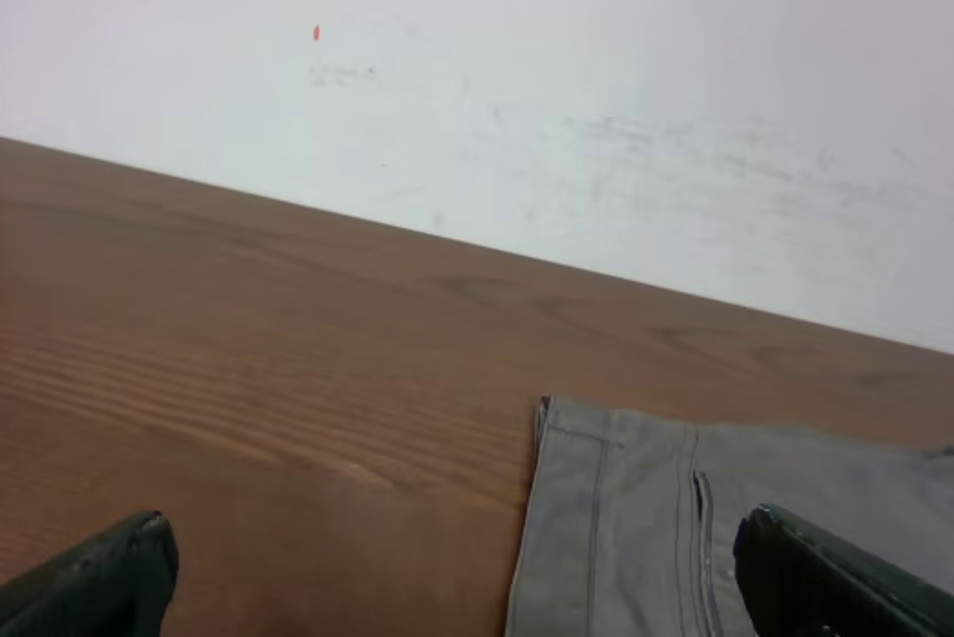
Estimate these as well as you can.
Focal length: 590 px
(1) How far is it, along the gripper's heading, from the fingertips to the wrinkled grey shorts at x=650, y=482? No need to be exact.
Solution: 21 centimetres
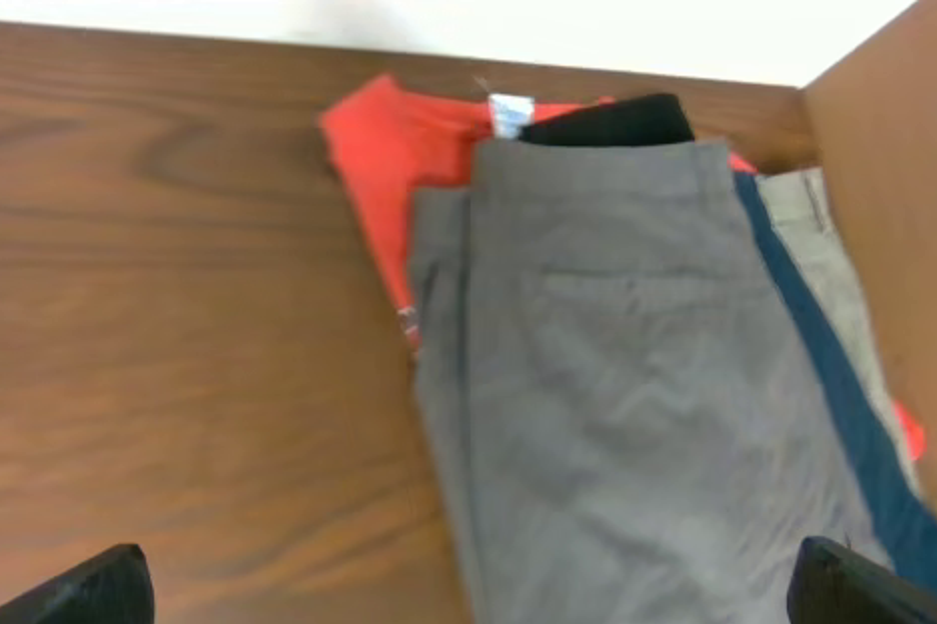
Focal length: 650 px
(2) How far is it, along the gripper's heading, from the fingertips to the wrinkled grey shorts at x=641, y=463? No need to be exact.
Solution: 26 centimetres
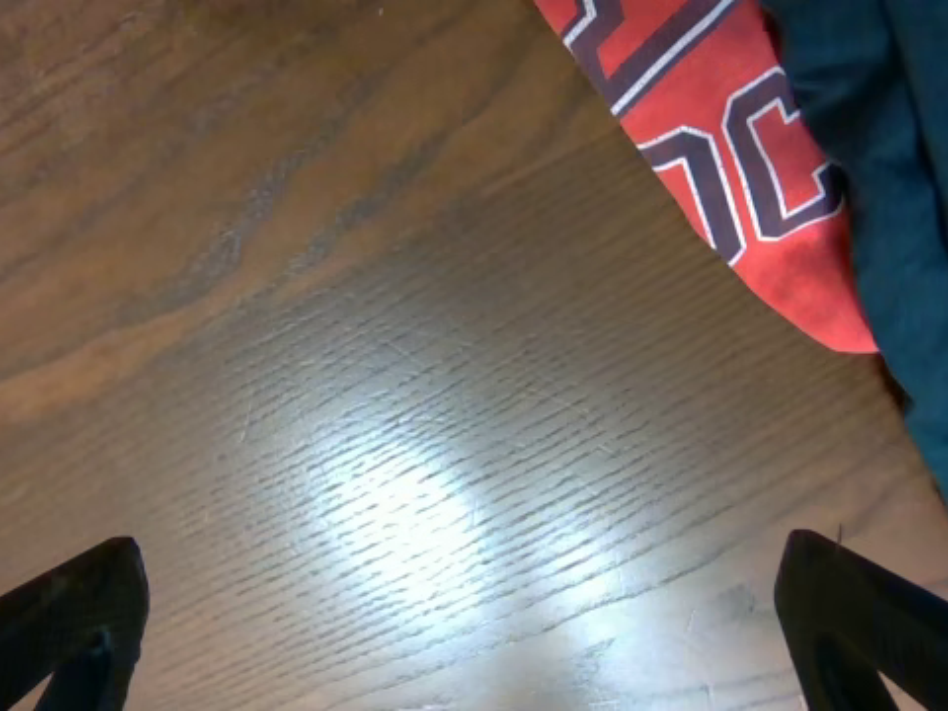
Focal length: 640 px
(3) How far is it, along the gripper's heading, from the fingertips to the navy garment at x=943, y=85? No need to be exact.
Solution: 10 centimetres
